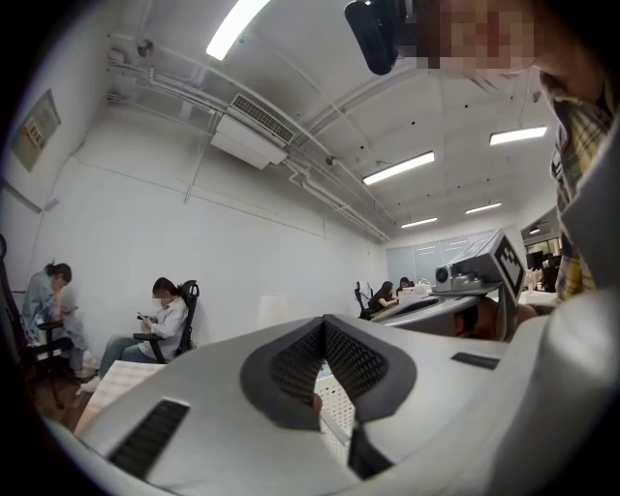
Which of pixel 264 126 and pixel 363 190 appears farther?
pixel 363 190

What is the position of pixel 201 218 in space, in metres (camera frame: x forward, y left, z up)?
(1.314, 1.246, 0.294)

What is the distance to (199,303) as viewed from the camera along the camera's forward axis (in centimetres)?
117.8

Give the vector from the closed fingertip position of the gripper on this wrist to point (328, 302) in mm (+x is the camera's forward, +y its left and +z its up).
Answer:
(2473, -183, -994)

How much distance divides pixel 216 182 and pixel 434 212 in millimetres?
5114

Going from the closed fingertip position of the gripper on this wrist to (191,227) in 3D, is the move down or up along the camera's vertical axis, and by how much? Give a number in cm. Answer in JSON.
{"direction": "up", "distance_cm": 24.5}

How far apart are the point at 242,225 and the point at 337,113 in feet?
6.079

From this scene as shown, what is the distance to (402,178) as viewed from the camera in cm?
260.8

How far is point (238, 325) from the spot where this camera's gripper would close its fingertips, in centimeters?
181.3

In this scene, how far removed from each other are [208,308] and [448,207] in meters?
5.584

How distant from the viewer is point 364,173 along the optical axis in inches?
101.51

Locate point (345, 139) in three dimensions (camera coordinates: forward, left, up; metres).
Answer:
(1.913, -0.404, 1.602)

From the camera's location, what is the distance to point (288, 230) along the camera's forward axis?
2.169m

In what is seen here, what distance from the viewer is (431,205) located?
3.366m

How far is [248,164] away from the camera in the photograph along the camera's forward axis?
70.53 inches

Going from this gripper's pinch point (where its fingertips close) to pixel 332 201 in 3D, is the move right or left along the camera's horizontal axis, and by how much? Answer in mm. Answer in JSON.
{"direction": "right", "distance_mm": 250}

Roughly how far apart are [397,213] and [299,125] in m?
3.636

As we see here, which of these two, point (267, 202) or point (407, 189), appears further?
point (407, 189)

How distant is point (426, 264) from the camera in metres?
3.560

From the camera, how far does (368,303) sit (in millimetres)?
2198

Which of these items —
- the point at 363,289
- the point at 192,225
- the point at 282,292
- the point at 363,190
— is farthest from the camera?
the point at 363,190

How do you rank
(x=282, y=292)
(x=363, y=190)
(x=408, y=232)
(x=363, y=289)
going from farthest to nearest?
1. (x=408, y=232)
2. (x=363, y=190)
3. (x=363, y=289)
4. (x=282, y=292)

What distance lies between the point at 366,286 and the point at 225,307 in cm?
224.1

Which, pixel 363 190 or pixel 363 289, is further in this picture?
pixel 363 190

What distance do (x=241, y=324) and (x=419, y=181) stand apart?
155.41 inches

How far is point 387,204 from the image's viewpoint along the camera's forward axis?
3575mm

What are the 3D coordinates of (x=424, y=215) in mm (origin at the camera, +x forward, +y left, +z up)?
(3733, -3134, 896)
